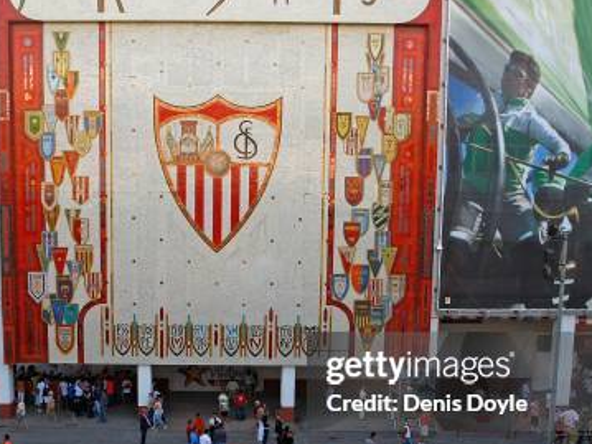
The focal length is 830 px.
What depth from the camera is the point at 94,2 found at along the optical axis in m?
26.2

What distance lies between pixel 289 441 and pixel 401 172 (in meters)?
9.72

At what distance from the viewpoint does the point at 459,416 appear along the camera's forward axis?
93.6ft

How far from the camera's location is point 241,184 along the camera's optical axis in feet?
89.6

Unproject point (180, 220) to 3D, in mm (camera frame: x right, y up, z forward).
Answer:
(-3814, 57, 27205)

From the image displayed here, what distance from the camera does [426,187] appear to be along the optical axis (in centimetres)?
2790

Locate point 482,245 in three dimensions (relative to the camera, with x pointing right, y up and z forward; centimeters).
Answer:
(615, -79, 2825)

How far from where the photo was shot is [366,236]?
27.8 m

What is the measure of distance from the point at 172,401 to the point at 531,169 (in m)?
14.6

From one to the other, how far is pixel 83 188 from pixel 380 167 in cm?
979

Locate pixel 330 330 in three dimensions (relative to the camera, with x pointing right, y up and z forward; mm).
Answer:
(1154, -3669, 27996)

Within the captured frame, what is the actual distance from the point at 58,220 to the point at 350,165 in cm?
979

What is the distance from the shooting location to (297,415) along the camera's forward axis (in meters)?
28.6

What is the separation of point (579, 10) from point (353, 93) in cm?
775

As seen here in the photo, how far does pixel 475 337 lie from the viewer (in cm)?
3046

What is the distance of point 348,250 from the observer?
2780 centimetres

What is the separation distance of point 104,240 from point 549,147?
49.1ft

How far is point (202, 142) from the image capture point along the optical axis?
27093 mm
